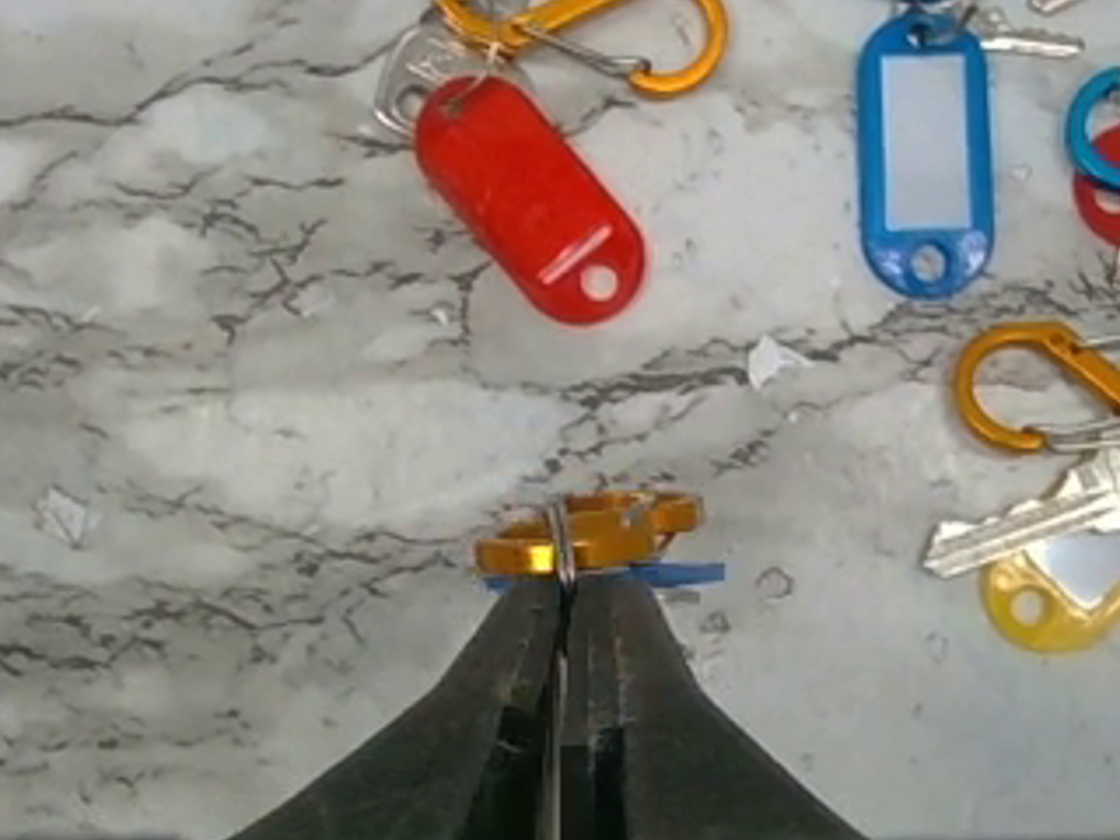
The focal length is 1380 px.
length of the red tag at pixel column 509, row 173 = 0.048 metres
